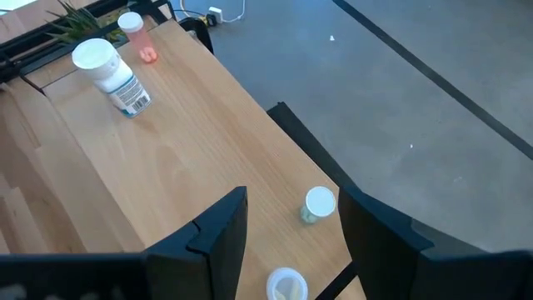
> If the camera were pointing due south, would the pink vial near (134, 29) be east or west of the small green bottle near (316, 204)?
east
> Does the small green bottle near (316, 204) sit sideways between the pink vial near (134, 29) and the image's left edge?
no
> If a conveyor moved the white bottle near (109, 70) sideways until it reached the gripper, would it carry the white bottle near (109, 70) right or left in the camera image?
right
